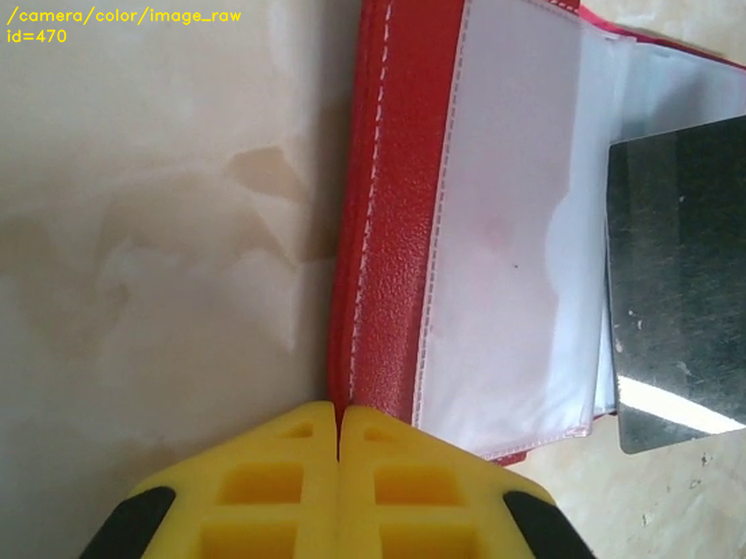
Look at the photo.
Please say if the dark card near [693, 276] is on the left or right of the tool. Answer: Right.
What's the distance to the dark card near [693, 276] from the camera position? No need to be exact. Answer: 12 cm.
